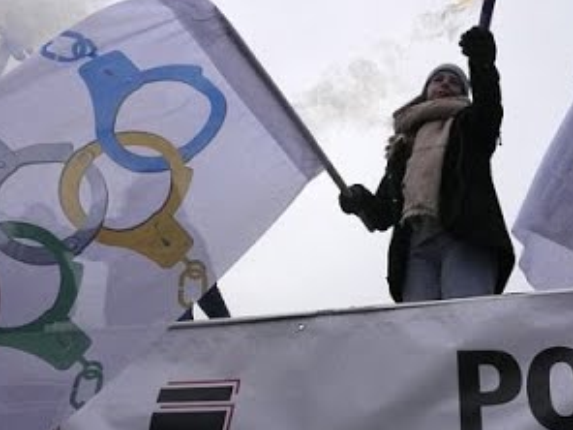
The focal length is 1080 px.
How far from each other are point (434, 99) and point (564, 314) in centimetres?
168

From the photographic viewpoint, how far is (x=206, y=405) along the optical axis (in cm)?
317

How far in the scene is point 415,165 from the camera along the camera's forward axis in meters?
4.34

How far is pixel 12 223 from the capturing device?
3.16 metres

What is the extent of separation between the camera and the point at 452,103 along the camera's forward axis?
14.5ft

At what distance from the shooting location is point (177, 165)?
3429 mm

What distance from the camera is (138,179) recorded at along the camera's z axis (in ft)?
11.0

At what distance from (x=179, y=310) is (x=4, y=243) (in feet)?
1.78

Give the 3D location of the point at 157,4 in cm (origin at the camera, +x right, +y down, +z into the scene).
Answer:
(-45, -74, 380)

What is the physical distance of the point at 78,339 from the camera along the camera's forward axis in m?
2.98

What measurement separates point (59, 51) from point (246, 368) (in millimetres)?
1236

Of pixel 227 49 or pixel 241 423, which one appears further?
pixel 227 49

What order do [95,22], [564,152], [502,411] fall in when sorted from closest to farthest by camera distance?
[502,411]
[95,22]
[564,152]

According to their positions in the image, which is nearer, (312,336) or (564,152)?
(312,336)

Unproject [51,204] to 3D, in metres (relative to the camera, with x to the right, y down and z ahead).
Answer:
(-0.71, -0.03, 3.23)

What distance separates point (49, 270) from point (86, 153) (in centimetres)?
45

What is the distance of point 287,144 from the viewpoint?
3696 millimetres

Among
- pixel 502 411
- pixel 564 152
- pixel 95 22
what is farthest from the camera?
pixel 564 152

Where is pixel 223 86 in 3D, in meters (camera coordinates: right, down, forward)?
(-0.22, -0.44, 3.71)

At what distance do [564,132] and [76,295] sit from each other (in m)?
3.45

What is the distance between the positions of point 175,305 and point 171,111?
724mm

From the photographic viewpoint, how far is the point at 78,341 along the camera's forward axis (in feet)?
9.75

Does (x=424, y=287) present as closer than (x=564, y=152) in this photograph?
Yes
